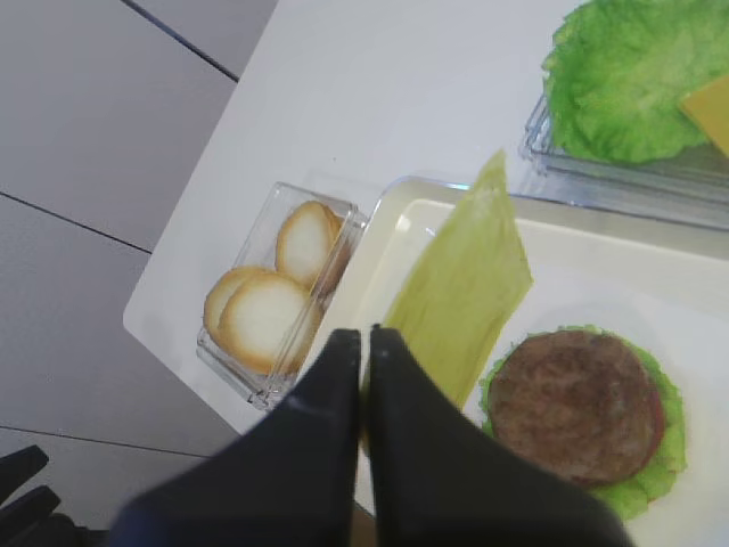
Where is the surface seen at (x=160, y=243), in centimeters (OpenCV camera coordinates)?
(-30.5, -1.9, 81.9)

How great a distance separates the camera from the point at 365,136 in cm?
59.4

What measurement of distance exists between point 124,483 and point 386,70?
110.5 centimetres

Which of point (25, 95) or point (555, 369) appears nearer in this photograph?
point (555, 369)

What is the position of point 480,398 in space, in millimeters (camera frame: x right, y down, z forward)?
(79, 100, 393)

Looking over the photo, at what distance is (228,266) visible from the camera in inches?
26.66

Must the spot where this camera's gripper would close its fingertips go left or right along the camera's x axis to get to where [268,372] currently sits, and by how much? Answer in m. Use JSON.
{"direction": "left", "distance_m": 0.088}

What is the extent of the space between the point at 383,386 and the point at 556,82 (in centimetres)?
30.5

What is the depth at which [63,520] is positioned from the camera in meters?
0.546

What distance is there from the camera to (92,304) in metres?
1.100

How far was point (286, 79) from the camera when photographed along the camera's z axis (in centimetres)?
75.4

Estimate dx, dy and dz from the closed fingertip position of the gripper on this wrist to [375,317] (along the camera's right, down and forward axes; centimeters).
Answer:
(0.7, 2.8, 36.6)

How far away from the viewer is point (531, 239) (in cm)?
41.5

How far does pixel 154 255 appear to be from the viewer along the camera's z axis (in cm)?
81.8

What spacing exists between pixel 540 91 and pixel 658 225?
0.571ft

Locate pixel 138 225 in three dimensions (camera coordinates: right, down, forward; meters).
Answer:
(-0.458, -0.063, 1.118)

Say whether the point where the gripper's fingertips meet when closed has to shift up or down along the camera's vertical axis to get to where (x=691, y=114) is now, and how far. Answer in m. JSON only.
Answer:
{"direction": "up", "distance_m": 0.108}

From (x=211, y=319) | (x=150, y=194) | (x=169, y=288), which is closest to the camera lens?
(x=211, y=319)

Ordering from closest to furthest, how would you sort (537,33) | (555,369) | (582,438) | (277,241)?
(582,438) → (555,369) → (537,33) → (277,241)

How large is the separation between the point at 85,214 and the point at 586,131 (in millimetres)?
965

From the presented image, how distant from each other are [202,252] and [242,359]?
266 mm

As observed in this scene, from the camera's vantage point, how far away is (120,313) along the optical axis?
3.735 feet

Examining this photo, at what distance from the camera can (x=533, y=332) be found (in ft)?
1.264

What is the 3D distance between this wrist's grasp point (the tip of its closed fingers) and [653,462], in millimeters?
240

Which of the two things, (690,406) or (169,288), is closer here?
(690,406)

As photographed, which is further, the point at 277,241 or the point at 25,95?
the point at 25,95

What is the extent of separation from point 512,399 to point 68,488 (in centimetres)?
116.7
